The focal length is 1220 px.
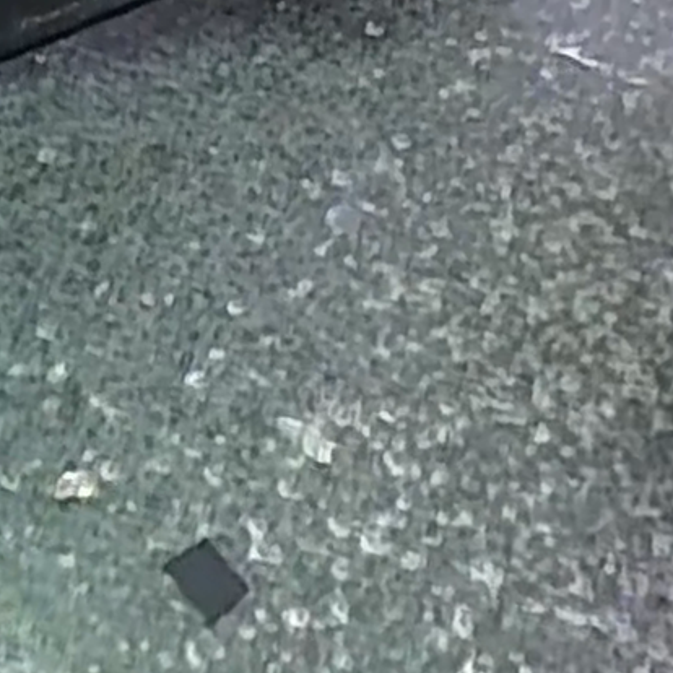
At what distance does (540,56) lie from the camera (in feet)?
0.790

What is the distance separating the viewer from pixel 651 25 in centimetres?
25.0

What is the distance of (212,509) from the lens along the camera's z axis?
17.7 centimetres

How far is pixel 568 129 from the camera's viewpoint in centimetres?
23.0

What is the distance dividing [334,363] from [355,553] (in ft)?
0.106

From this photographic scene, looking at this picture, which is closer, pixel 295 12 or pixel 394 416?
pixel 394 416

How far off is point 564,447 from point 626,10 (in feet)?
0.353

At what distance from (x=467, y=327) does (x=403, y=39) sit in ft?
0.228

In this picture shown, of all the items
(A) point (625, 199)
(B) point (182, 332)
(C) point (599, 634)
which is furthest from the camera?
(A) point (625, 199)

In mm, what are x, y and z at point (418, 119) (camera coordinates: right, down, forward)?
(15, -41, 227)

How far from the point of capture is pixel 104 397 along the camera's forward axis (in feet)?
0.607

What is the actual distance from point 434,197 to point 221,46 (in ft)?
0.175

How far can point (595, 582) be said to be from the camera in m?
0.178

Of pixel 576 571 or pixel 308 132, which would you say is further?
pixel 308 132

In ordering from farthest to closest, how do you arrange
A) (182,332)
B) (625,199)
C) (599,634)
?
(625,199) → (182,332) → (599,634)

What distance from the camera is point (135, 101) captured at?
0.222 meters

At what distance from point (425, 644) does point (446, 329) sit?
0.175 ft

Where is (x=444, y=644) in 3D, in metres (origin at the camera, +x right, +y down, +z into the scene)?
(0.015, 0.042, 0.170)

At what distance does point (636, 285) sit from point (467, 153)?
0.128 ft

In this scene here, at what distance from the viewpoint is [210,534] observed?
17.5cm

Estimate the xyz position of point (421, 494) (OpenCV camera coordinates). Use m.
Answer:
(0.013, 0.023, 0.182)

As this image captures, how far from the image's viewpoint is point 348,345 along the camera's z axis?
19.6cm

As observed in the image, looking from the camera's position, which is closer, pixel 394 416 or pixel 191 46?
pixel 394 416
